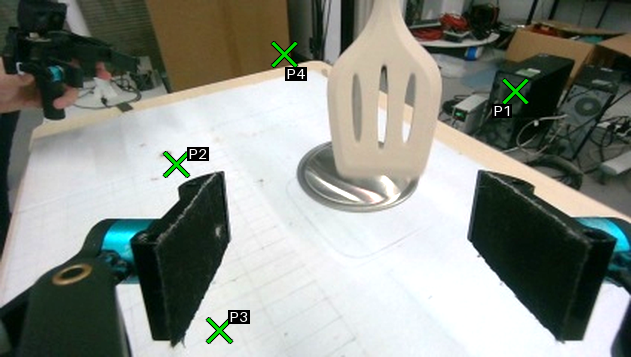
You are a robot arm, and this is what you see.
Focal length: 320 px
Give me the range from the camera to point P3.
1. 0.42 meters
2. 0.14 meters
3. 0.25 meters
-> 3
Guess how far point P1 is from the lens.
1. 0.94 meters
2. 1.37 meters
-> 2
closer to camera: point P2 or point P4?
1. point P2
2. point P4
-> 1
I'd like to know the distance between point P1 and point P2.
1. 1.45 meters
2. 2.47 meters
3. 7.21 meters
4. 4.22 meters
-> 1
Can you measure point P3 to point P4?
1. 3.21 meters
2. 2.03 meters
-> 2
